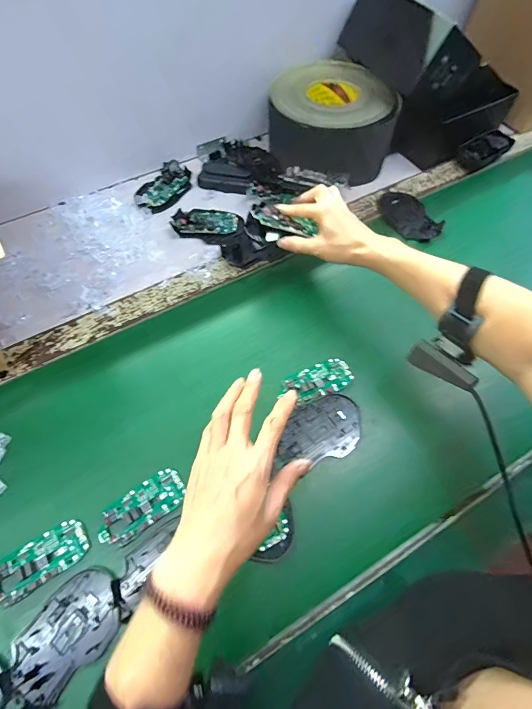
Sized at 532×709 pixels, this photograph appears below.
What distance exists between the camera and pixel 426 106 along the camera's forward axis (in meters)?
0.574

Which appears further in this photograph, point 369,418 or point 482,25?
point 482,25

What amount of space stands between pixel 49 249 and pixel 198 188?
26.1 cm

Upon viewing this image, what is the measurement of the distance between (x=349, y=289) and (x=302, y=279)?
7.1 centimetres

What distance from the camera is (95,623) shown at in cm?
32.7

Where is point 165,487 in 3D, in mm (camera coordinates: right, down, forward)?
(-112, 149, 385)

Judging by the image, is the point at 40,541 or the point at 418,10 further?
the point at 418,10

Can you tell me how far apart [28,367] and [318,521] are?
1.396 ft

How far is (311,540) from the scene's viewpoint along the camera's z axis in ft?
1.428

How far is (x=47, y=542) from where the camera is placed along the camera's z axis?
1.170ft

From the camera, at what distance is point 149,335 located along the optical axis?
523 mm

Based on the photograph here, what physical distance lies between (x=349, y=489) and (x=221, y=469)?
244 millimetres

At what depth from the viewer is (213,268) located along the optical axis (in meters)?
0.516

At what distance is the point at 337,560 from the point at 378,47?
77.5cm

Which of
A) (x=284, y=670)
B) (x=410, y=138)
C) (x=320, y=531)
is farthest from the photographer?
(x=410, y=138)

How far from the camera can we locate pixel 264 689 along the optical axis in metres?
0.296

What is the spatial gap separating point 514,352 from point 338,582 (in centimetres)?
32.7

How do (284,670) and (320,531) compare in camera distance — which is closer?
(284,670)

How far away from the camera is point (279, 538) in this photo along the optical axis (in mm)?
359

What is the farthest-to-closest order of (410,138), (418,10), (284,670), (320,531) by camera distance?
(410,138)
(418,10)
(320,531)
(284,670)

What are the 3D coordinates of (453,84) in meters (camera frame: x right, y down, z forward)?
(0.299, -0.430, 0.547)

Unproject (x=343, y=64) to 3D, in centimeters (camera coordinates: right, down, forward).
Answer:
(13.3, -49.9, 59.1)

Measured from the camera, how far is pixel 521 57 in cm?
64.5
